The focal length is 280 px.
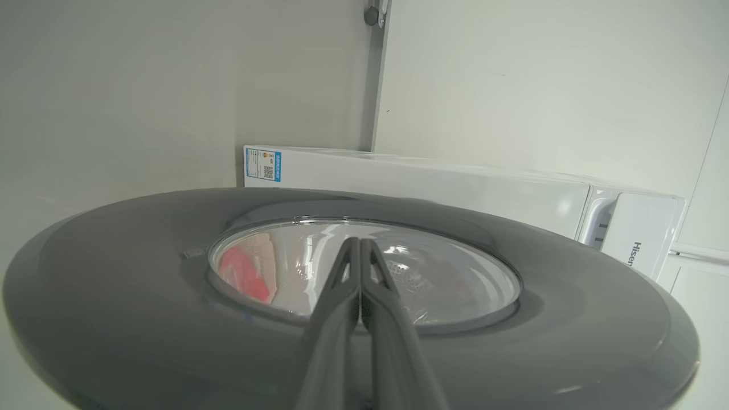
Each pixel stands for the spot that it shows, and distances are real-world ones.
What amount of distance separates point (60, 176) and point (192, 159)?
20.1 centimetres

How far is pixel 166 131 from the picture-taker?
480 mm

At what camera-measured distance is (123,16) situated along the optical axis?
0.40 meters

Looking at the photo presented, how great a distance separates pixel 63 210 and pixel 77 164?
67mm

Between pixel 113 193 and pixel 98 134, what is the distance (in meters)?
0.09

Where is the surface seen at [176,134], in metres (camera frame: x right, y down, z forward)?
(-0.348, -0.154, 0.497)

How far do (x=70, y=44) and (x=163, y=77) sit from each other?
0.422 feet

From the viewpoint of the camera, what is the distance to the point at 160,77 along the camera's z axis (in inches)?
18.12

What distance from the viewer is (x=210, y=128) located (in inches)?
22.03

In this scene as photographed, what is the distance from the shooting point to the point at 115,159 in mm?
412

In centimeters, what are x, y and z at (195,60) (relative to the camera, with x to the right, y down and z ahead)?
(-32.6, -30.2, 51.3)

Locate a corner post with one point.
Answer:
[376, 74]

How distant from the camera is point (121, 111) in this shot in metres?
0.41

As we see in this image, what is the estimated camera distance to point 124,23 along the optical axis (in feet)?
1.31

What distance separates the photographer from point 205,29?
1.724 feet
